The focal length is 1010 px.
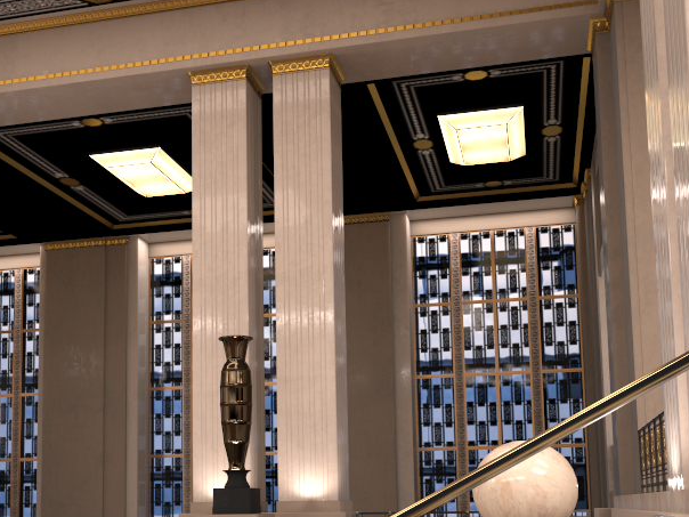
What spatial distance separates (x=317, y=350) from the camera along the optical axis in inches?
455

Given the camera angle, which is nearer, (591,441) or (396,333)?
(591,441)

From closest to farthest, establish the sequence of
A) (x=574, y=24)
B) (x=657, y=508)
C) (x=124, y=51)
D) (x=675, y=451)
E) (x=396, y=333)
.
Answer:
(x=675, y=451), (x=657, y=508), (x=574, y=24), (x=124, y=51), (x=396, y=333)

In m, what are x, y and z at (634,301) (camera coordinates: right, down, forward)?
(2.89, 0.45, 10.33)

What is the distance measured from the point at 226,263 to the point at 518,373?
8.03m

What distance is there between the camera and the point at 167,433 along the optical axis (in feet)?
63.4

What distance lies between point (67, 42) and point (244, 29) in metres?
2.34

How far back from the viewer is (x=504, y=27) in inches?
469

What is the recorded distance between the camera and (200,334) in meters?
11.9

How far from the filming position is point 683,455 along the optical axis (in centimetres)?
547

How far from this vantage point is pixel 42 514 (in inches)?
738

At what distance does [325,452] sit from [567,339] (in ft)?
27.0

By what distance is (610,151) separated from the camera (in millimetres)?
11447

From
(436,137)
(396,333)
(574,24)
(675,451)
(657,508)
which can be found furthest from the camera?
(396,333)

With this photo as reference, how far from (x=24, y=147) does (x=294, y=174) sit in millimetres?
5411

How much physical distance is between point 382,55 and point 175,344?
916 cm

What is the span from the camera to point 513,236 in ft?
62.1

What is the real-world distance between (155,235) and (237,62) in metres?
7.96

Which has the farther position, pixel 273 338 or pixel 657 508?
pixel 273 338

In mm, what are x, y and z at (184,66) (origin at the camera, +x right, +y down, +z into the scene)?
(-1966, -2322, 12534)

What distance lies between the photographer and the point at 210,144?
12.4 m

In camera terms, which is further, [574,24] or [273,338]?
[273,338]

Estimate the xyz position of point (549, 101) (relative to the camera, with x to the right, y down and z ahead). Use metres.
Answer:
(2.78, -2.12, 14.44)
